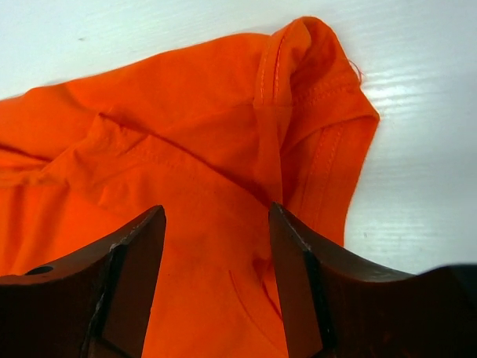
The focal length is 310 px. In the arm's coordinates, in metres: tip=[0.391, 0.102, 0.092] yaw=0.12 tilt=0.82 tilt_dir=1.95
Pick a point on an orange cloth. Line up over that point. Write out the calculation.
Orange cloth: at (213, 130)
Going straight down, the gripper lands at: (242, 194)
Offset right in the picture ~ -0.020 m
Offset up in the picture ~ 0.042 m
Picture right, in the arm's axes = (cos(yaw), sin(yaw)) = (cos(0.12), sin(0.12)) = (0.993, 0.120)
Picture up, in the arm's axes = (-sin(yaw), cos(yaw)) = (-0.120, 0.993)
Move = offset right * picture right + offset up * picture up = -0.020 * (0.993, 0.120) + 0.042 * (-0.120, 0.993) = (-0.025, 0.039) m
Goal = tip + move = (0.391, 0.102) + (-0.025, 0.039) = (0.366, 0.141) m
Length of the move = sqrt((-0.025)**2 + 0.039**2) = 0.046 m
Already lined up (within 0.02 m)? 0.046 >= 0.02, so no
